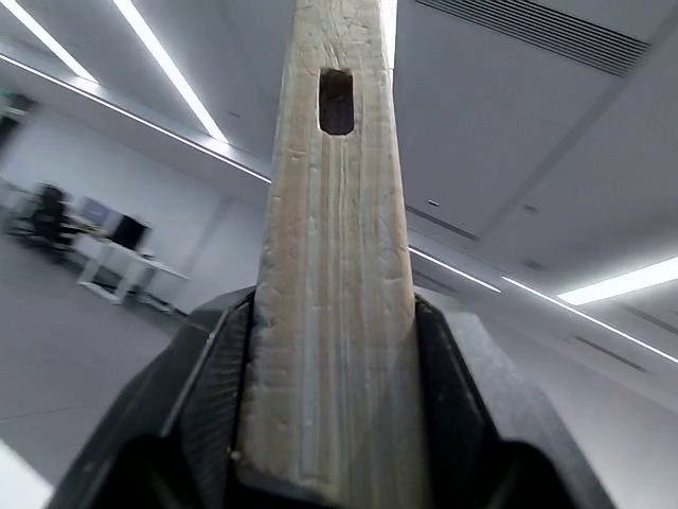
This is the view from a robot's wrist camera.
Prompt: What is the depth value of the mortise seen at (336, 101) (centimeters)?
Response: 11.1

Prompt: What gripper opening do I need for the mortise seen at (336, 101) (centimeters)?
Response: 1.2

